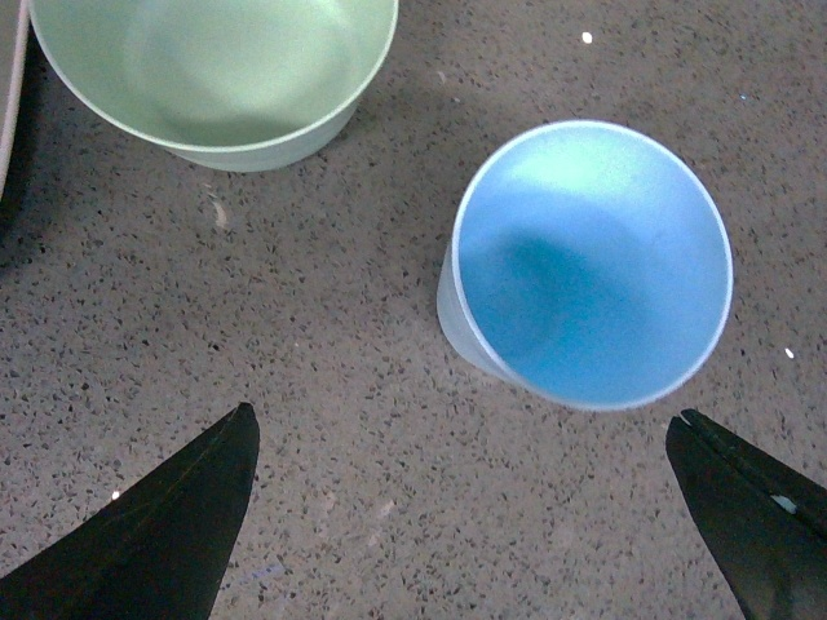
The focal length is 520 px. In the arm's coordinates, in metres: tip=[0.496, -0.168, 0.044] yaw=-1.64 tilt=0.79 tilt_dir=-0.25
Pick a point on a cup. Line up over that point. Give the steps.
Cup: at (573, 313)
Going straight down, the gripper lands at: (384, 437)
Gap right in the image: about 0.069 m
Gap up in the image: about 0.048 m
Image right, in the arm's axes = (cos(yaw), sin(yaw)) = (cos(-1.64), sin(-1.64)) = (-0.069, -0.998)
Image up, in the arm's axes = (-sin(yaw), cos(yaw)) = (0.998, -0.069)
Move = gap right * image right + gap up * image up = 0.069 * (-0.069, -0.998) + 0.048 * (0.998, -0.069) = (0.043, -0.072) m
New position = tip + move = (0.496, -0.168) + (0.043, -0.072) = (0.539, -0.240) m
Distance to move = sqrt(0.043^2 + (-0.072)^2) = 0.084 m
Lined up before moving (within 0.02 m)? 0.084 >= 0.02, so no
